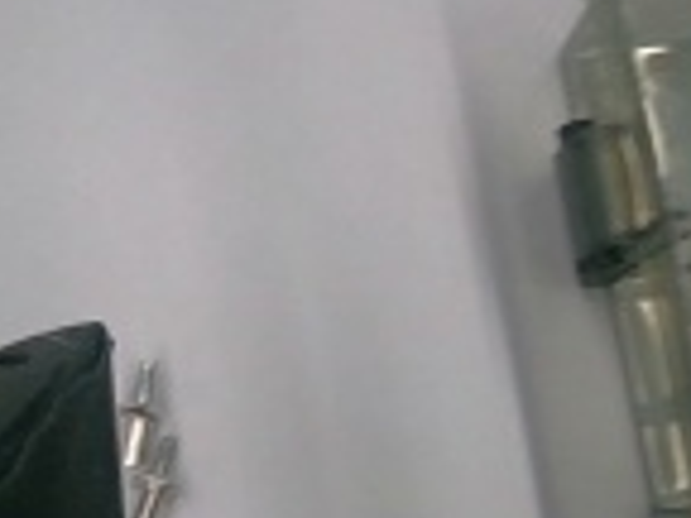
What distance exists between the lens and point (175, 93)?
0.21 meters

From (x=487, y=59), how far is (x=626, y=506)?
0.306 feet

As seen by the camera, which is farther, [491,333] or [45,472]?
[491,333]

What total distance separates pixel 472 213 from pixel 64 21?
0.289ft

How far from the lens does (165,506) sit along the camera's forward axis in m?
0.19

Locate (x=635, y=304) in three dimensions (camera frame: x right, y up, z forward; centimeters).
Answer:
(5.8, -0.9, 20.4)

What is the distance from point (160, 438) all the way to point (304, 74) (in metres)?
0.08

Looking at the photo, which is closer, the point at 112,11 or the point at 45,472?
the point at 45,472

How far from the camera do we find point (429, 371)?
0.657 ft

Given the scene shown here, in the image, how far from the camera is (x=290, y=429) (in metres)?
0.20

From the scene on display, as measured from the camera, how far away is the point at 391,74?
8.32 inches

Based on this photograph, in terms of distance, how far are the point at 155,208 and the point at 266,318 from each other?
0.098 feet

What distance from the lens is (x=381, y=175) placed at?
0.680 feet

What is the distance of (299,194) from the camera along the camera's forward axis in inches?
8.08

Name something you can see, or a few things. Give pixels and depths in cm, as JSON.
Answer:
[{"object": "little metal pins", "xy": [146, 443], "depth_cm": 19.3}]

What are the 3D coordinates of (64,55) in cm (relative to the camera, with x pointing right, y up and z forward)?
(-5.4, 3.9, 20.7)

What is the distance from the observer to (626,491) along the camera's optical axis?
0.20m
